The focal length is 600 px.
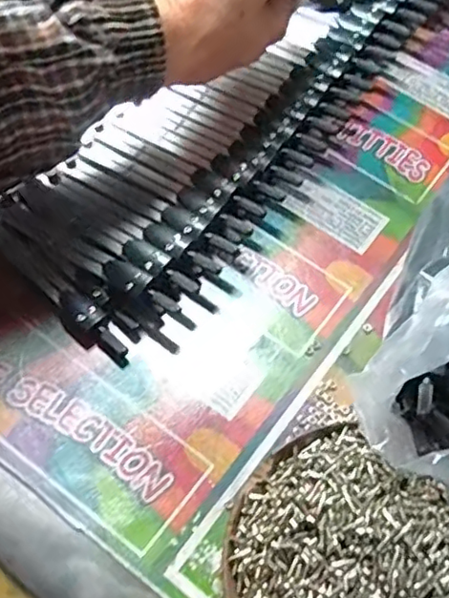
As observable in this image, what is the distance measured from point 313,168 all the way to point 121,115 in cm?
10.7

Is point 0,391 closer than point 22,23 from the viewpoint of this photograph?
No

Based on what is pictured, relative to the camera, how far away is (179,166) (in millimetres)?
312

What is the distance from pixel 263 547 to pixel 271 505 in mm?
16

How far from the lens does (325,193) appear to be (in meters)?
0.331

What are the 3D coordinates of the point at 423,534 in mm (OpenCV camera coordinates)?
(75, 90, 218)

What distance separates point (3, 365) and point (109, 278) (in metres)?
0.062

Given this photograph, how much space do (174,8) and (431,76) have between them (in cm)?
18.9

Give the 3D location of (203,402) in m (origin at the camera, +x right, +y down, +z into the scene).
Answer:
(-0.010, 0.049, 0.270)

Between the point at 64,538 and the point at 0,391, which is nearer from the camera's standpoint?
the point at 64,538

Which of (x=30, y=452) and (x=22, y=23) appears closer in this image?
(x=22, y=23)

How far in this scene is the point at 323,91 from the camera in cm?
34.4

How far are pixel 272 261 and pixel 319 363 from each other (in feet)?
0.196

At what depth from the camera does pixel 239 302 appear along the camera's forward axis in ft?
0.977

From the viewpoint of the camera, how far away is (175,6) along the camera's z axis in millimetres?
259

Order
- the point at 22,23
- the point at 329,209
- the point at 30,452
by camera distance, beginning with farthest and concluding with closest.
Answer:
the point at 329,209, the point at 30,452, the point at 22,23

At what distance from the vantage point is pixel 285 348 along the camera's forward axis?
11.23 inches

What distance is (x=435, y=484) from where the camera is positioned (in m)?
0.229

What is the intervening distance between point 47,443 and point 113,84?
0.152m

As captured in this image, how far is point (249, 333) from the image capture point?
29.1cm

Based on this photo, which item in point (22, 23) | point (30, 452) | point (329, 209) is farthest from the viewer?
point (329, 209)

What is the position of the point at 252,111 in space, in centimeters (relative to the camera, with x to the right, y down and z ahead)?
(1.5, -9.7, 33.2)

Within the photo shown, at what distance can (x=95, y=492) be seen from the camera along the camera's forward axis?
0.240 metres
